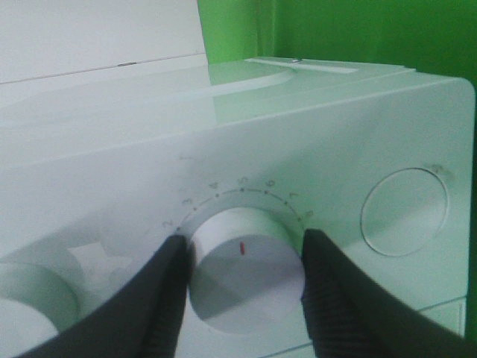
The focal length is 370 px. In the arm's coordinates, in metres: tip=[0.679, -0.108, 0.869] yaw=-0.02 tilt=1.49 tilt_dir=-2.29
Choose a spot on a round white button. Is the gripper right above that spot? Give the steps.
Round white button: pixel (405, 210)
Going straight down, the gripper lands at: (239, 262)
Offset right in the image ≈ -0.012 m (measured parallel to the ground, though from here the point appears right of the landing spot)
Offset up in the image ≈ -0.008 m (measured parallel to the ground, though from here the point appears above the landing spot)
Image right, in the arm's axes = (cos(yaw), sin(yaw)) = (cos(-0.02), sin(-0.02)) = (1.000, -0.020)
Image up, in the arm's axes = (-sin(yaw), cos(yaw)) = (0.020, 1.000)
Move = offset right · image right + offset up · image up = -0.012 · (1.000, -0.020) + (-0.008) · (0.020, 1.000) = (-0.012, -0.008) m
Goal = tip + move = (0.679, -0.108) + (-0.012, -0.008) = (0.667, -0.116) m
Length of the move = √((-0.012)² + (-0.008)²) = 0.014 m
Lined up (within 0.02 m)? 0.014 < 0.02, so yes
